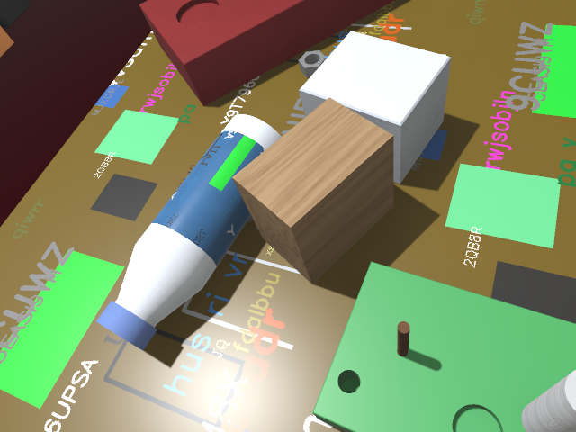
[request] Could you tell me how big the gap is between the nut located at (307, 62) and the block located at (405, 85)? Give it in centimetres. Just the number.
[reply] 3.7
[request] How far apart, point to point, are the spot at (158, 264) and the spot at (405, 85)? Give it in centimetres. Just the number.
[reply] 17.1
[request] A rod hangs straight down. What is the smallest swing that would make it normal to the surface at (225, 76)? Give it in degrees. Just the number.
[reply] 90
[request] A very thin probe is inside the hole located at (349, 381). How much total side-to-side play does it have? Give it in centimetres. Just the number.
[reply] 1.1
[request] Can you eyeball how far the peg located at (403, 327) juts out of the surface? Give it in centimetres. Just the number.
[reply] 3.6
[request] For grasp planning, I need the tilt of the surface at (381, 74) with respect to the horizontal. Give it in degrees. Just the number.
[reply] 0
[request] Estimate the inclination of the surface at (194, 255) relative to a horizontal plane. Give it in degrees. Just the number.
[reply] 56
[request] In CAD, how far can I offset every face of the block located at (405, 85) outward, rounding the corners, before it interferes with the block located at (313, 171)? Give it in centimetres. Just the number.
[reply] 0.7
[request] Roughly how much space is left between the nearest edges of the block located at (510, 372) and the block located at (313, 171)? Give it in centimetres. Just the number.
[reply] 2.3
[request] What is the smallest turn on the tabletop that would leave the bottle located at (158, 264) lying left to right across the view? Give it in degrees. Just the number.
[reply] 60
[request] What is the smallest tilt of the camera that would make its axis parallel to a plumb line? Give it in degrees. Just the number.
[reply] 34
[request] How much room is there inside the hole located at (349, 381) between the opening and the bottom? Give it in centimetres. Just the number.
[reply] 1.8
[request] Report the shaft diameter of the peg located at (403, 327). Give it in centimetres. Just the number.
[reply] 0.5
